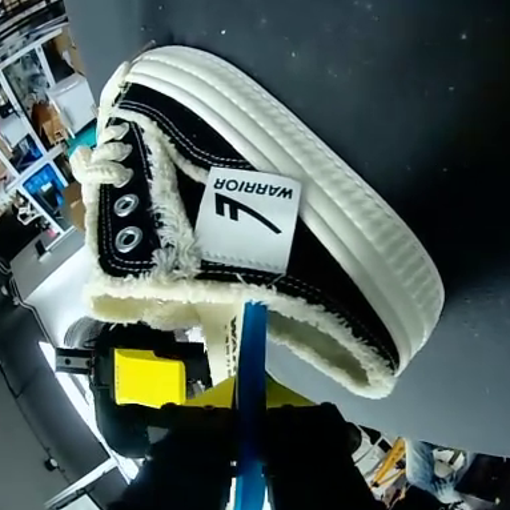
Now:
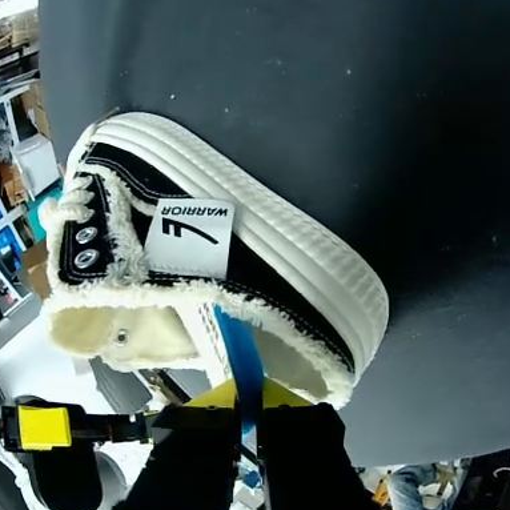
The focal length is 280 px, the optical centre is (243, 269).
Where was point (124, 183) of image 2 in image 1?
[167, 137]
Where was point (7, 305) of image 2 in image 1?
[49, 239]
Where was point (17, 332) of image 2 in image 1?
[59, 265]
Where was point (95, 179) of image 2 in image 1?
[132, 128]
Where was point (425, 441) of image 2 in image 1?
[452, 429]
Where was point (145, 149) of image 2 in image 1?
[192, 96]
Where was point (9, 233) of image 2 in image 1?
[50, 170]
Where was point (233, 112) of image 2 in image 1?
[300, 57]
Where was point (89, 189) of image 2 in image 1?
[126, 141]
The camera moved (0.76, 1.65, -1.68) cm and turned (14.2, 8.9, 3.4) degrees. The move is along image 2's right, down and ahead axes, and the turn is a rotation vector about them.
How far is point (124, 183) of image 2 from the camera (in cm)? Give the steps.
Same point in image 1: (167, 137)
Lens distortion: too large to triangulate
Depth ≈ 13.2 cm
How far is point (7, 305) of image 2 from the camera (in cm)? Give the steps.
Same point in image 1: (49, 239)
Lens distortion: too large to triangulate
Depth ≈ 239.2 cm
